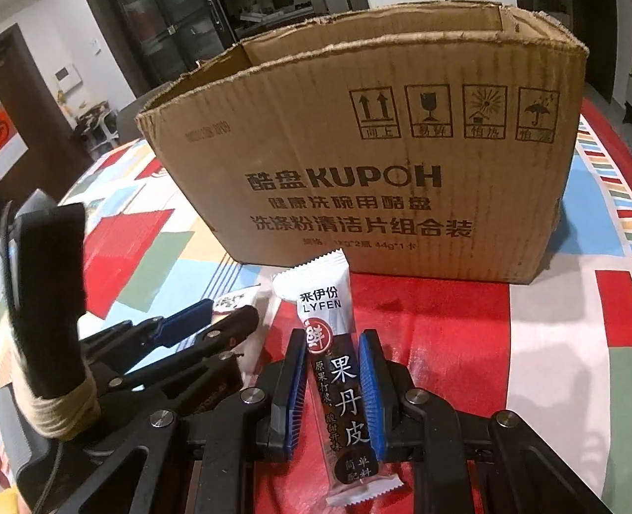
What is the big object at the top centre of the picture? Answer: It's a brown cardboard box with its top open and dark printing on its side.
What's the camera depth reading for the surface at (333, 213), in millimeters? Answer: 168 mm
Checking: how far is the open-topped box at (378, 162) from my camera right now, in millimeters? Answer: 129 mm
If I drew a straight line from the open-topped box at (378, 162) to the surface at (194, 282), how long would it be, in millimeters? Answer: 211 mm
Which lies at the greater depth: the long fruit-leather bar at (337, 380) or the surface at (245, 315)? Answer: The surface at (245, 315)
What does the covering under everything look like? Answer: It's a colourful patchwork-style cloth with red, white, blue and green blocks.
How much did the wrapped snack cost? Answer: I can't tell what the snack cost from this photo.
